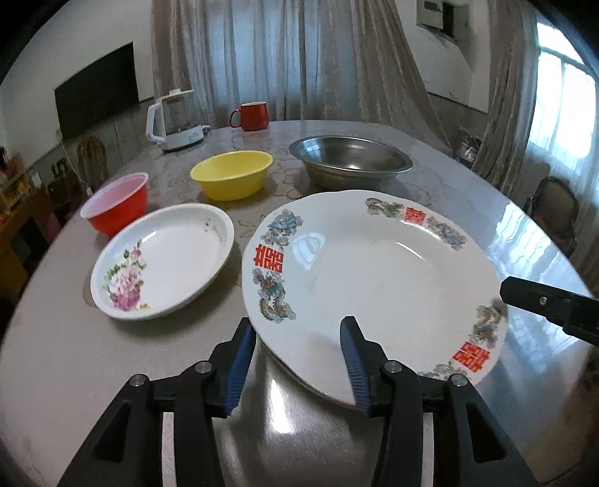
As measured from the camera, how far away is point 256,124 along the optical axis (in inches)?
23.80

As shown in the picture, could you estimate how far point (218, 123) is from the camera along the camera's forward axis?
4.923ft

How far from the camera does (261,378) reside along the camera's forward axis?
0.13 metres

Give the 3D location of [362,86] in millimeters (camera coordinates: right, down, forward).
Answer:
(486, -1325, 1325)

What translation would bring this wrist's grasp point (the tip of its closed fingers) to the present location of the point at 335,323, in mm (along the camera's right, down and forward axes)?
(25, 6, 16)

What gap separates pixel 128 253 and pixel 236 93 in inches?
68.41

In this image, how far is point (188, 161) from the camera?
0.44 meters

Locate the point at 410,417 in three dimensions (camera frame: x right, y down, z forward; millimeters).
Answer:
(33, 45, 50)

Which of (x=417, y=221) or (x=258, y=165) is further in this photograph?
(x=258, y=165)

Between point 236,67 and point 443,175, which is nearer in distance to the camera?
point 443,175

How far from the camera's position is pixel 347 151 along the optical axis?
34.9 centimetres

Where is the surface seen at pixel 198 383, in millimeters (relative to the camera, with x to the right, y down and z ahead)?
(-34, 41, 66)

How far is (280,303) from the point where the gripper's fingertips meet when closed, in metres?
0.01

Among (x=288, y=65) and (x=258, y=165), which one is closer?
(x=258, y=165)

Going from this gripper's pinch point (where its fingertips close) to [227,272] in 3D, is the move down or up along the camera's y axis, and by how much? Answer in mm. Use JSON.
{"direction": "up", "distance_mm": 25}

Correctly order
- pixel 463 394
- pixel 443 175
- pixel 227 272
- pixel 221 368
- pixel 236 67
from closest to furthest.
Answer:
pixel 463 394 < pixel 221 368 < pixel 227 272 < pixel 443 175 < pixel 236 67

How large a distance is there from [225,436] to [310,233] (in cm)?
16.5

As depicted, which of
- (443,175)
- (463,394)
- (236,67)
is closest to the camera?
(463,394)

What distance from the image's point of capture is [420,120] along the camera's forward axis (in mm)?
1459

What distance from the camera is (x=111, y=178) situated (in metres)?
0.44

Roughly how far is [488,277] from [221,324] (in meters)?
0.21

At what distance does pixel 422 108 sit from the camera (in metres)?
1.40

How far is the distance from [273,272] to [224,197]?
0.575ft

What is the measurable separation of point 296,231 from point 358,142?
26.5 centimetres

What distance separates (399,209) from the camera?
20.7 centimetres

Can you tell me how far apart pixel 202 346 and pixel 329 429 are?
10.0 centimetres

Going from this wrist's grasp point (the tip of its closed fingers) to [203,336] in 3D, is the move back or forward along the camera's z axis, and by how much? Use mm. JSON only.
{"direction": "forward", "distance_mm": 20}
